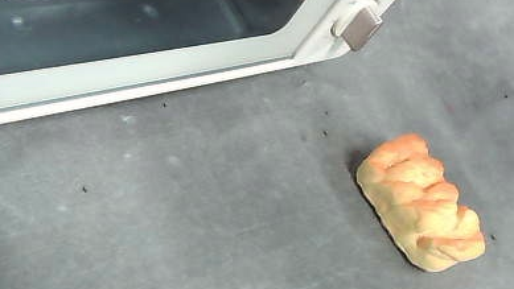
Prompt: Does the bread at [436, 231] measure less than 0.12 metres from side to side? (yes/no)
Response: Yes.

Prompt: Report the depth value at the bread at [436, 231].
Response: 0.430 metres.

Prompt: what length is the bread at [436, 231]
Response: 0.103 metres.

